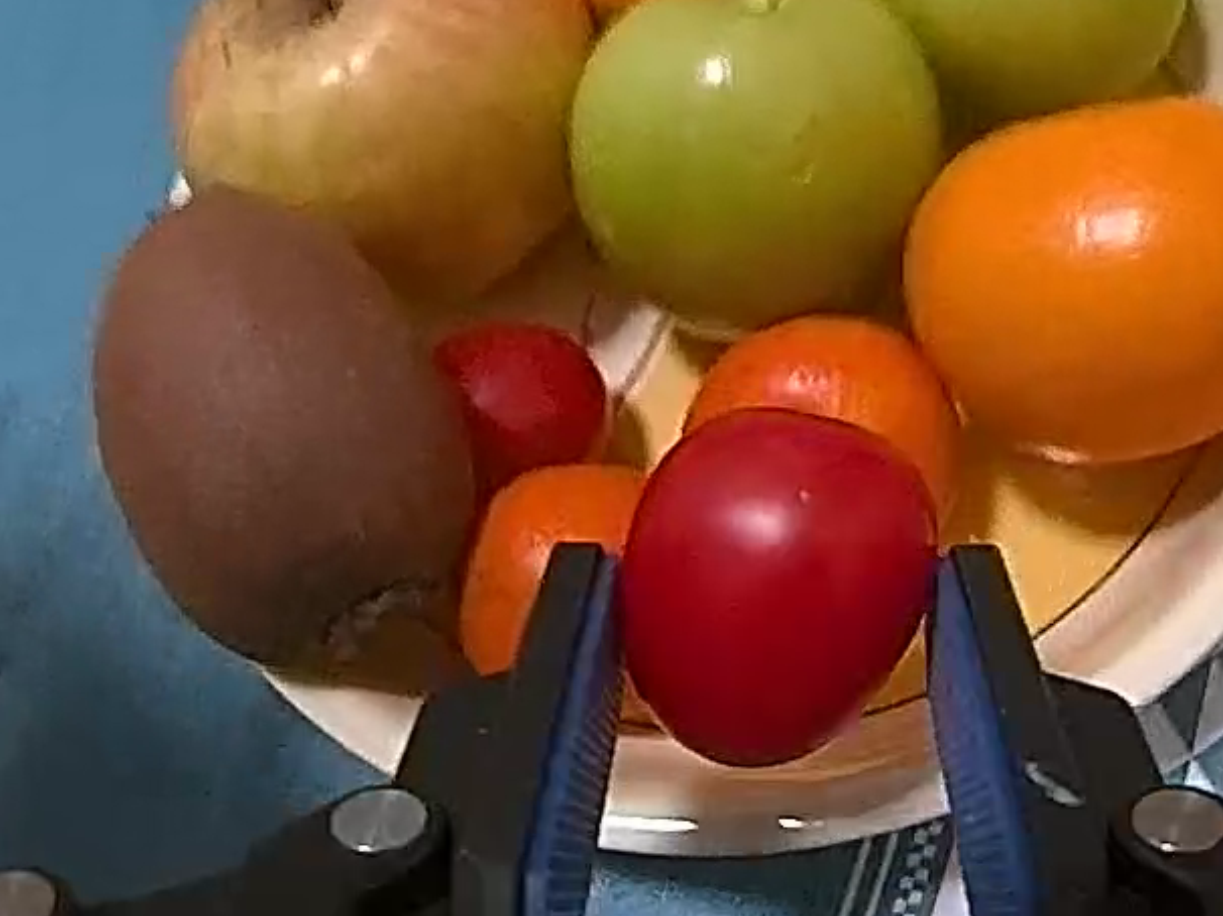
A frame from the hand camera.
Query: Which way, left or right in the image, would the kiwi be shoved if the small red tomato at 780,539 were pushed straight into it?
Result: left
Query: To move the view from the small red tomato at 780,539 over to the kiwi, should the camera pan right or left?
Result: left
